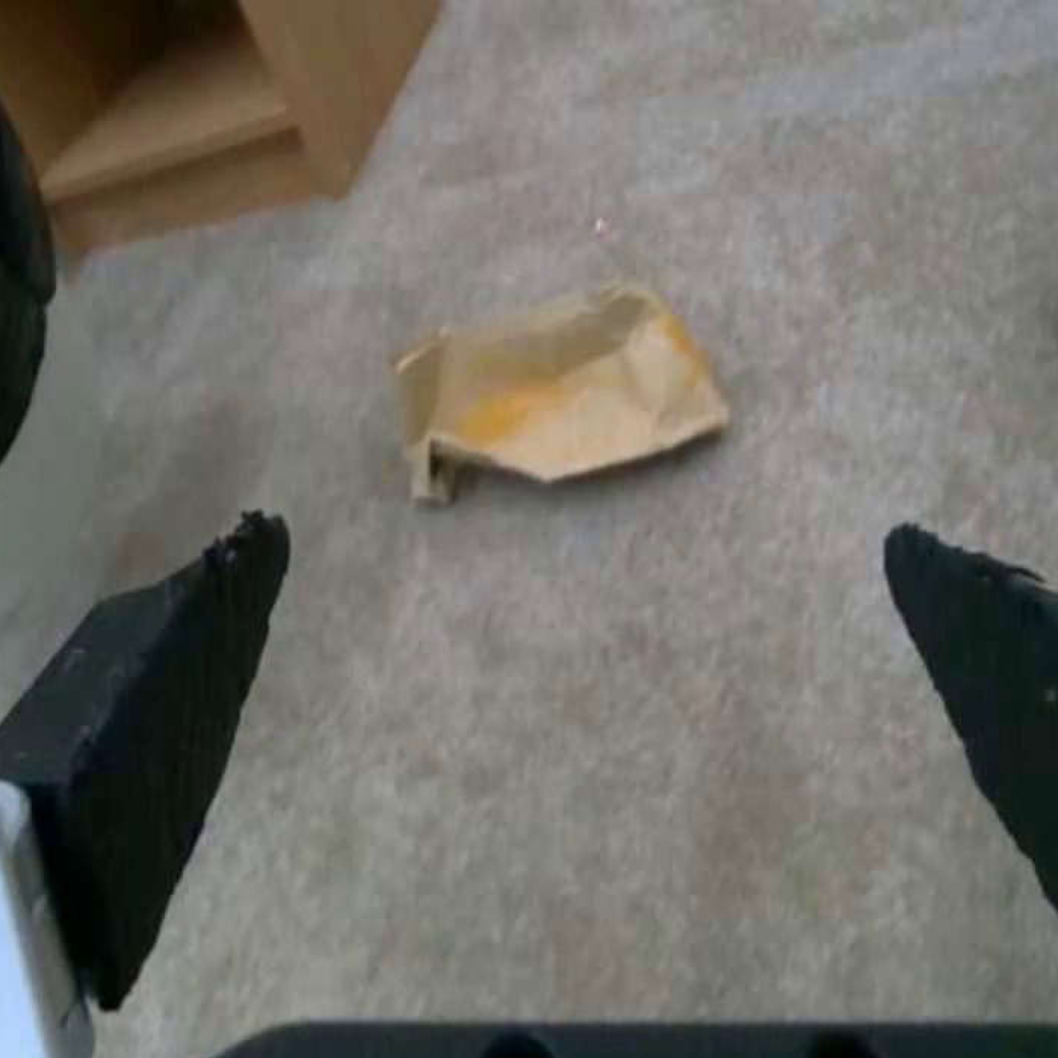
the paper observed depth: 37.7 centimetres
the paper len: 16.2 centimetres
